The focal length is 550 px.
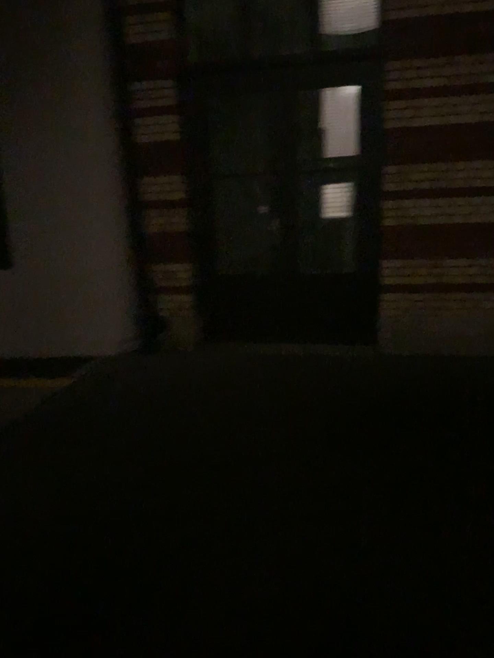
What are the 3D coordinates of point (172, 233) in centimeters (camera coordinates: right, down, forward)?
(-67, -80, 499)

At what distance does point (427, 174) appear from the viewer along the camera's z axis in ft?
14.5

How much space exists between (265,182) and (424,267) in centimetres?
159

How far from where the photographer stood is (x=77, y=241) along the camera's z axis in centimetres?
493

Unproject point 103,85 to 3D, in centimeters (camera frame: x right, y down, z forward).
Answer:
(-121, -201, 466)

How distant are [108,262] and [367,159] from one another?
246 cm

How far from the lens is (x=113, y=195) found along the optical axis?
4895 mm

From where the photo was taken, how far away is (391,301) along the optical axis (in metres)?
4.72

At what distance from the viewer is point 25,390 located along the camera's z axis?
14.2 ft

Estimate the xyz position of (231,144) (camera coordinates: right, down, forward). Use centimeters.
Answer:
(-13, -160, 495)

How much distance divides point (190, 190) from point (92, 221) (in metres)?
0.92

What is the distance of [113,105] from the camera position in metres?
4.71

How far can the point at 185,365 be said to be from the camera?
470cm

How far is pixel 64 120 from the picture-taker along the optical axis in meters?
4.72

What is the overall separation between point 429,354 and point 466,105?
78.4 inches

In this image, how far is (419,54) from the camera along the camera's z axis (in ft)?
14.0
